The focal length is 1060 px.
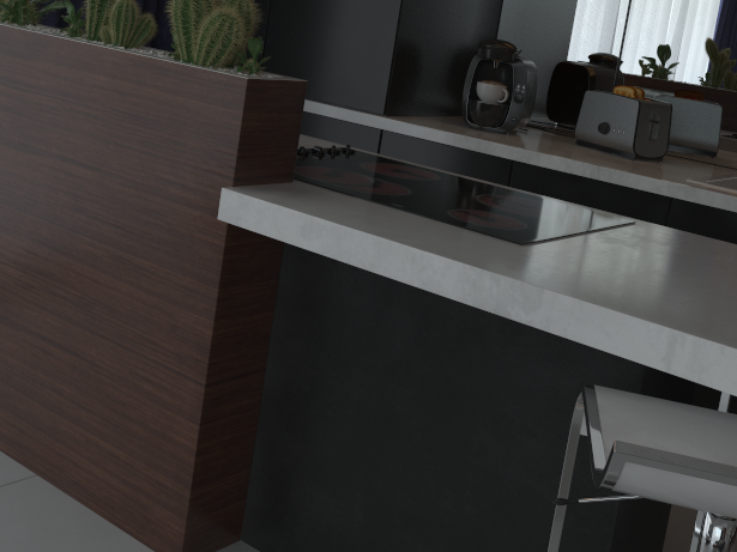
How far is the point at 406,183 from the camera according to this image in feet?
7.41

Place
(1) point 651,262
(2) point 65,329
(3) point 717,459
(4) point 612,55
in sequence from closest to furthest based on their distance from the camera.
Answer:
(3) point 717,459 < (1) point 651,262 < (2) point 65,329 < (4) point 612,55

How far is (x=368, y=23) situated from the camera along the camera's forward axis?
3.54 metres

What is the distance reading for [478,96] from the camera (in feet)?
11.7

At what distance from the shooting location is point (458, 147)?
3.40 meters

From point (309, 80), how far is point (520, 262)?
2.16 metres

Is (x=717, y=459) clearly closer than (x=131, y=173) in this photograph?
Yes

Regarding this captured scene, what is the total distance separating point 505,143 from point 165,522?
170 centimetres

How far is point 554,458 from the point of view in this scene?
183cm

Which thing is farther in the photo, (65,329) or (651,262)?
(65,329)

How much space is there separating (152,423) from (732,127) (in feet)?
7.58

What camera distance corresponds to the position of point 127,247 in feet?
6.98

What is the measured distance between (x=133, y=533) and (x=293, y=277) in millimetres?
616

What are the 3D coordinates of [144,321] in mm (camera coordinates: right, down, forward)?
(-448, 92, 2121)

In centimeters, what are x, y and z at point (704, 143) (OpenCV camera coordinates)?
(112, -45, 364)

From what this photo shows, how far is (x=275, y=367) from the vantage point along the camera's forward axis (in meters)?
2.17

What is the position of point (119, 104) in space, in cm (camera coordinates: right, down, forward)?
(-51, -34, 210)

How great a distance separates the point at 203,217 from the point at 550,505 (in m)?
0.79

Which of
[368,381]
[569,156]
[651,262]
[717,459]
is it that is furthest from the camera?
[569,156]

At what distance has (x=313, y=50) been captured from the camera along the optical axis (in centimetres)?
369

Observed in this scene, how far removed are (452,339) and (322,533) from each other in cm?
50

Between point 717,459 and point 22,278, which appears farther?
point 22,278

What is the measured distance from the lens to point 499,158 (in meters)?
3.33
